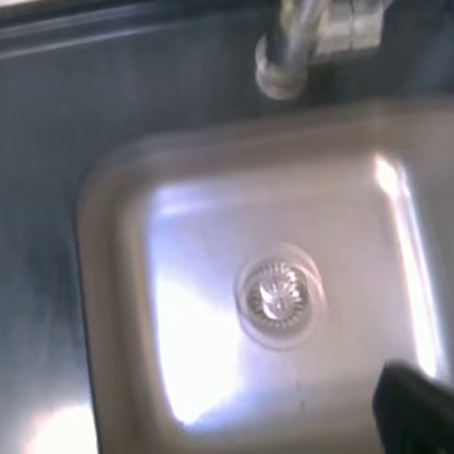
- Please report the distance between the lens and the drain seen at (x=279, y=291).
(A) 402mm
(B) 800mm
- (A)
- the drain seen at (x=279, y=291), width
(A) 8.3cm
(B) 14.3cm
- (A)
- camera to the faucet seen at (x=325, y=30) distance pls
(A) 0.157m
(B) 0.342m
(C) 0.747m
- (B)
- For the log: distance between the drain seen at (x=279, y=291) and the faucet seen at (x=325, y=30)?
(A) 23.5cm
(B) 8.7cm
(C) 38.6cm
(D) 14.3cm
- (A)
